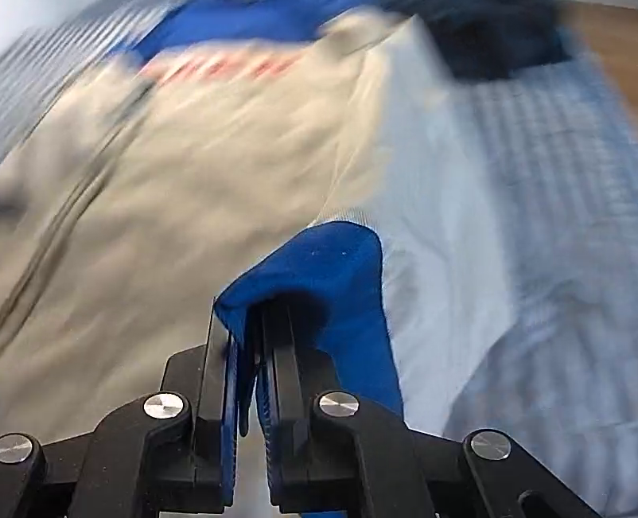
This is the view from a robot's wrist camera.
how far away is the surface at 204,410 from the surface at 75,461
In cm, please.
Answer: 2.4 cm.
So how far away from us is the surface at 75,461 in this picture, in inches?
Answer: 2.7 in.
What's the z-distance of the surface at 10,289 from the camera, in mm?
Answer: 336 mm.
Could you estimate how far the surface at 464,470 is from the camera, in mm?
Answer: 72 mm.
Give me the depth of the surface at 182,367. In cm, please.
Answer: 9.4 cm.
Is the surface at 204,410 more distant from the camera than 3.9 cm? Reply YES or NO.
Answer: YES.
